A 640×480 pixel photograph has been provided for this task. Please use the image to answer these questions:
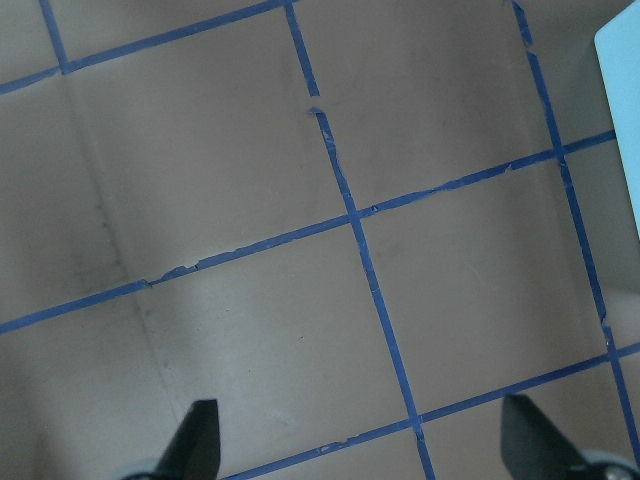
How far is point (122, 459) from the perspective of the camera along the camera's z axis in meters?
0.512

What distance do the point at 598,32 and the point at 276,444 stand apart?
1.865 ft

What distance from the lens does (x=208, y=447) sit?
0.133 m

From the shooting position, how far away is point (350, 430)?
520mm

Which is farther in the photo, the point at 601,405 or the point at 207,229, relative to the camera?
the point at 601,405

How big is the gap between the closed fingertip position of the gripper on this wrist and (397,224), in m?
0.360

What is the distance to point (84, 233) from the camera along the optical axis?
49.3cm

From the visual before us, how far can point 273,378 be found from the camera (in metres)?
0.512

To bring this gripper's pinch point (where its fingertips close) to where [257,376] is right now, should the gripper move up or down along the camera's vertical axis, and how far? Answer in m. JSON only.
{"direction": "down", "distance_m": 0.095}

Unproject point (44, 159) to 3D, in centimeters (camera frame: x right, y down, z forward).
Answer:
(-29.7, -8.1, 48.6)

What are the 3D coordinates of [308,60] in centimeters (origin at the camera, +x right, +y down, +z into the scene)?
(-1.9, -18.7, 48.9)

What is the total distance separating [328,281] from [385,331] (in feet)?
0.279

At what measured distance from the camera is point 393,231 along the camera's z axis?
19.91 inches

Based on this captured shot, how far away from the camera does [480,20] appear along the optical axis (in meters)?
0.493

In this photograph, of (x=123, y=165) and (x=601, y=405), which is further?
(x=601, y=405)

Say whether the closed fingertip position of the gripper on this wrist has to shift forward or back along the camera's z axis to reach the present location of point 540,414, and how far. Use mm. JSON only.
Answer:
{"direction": "back", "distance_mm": 31}

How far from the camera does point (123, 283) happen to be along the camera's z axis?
498 millimetres

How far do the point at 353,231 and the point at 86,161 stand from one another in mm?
293

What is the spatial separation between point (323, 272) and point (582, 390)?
0.328 metres

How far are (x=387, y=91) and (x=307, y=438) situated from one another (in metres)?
0.393

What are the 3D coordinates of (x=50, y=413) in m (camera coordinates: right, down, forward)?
(-0.303, 0.195, 0.505)

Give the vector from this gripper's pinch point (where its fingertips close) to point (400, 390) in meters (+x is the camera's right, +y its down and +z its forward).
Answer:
(0.073, 0.113, 0.359)

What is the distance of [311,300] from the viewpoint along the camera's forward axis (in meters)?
0.508

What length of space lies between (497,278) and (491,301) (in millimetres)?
27
